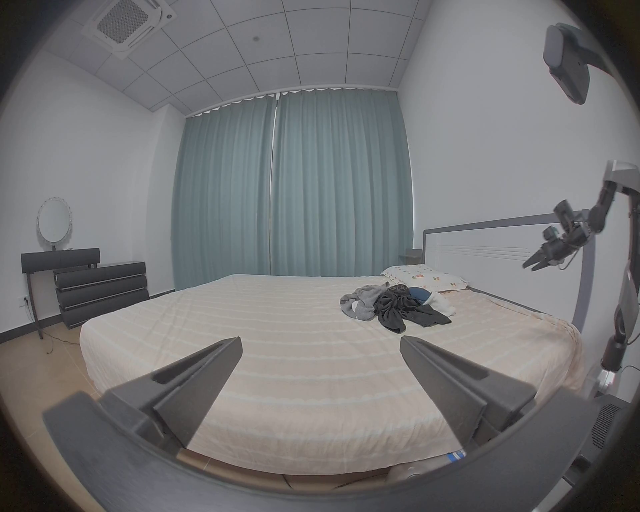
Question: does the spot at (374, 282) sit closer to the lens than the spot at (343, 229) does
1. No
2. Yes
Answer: 2. Yes

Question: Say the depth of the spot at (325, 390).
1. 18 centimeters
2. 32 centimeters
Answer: 2. 32 centimeters

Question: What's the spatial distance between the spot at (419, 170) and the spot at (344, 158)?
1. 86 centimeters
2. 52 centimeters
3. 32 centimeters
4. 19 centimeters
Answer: 1. 86 centimeters

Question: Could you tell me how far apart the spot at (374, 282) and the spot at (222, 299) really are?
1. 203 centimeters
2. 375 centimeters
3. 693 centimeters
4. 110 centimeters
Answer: 4. 110 centimeters

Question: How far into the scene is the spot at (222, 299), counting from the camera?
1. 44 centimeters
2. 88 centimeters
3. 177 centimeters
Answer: 2. 88 centimeters

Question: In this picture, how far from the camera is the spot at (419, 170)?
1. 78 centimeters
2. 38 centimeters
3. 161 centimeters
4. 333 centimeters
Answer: 3. 161 centimeters

